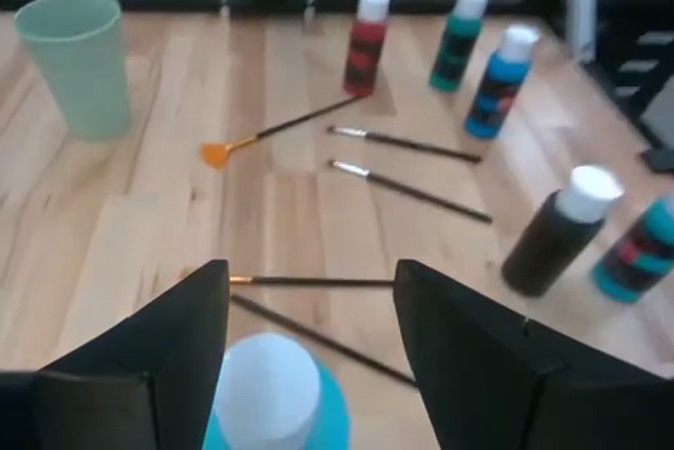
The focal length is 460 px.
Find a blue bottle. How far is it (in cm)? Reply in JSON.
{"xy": [510, 60], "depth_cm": 38.2}
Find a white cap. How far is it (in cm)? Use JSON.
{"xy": [585, 199], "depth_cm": 25.6}
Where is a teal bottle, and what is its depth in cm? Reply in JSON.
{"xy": [466, 17], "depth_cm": 43.3}
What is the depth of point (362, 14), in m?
0.424
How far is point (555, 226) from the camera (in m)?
0.274
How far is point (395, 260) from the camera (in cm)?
34.0
